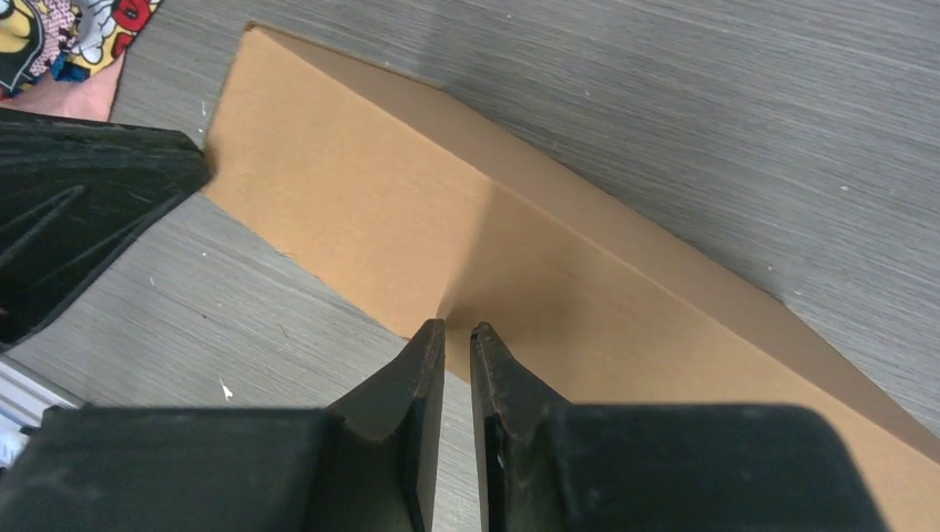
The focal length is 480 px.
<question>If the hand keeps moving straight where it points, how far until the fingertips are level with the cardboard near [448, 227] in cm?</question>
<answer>2.2 cm</answer>
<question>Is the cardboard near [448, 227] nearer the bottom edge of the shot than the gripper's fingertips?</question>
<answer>no</answer>
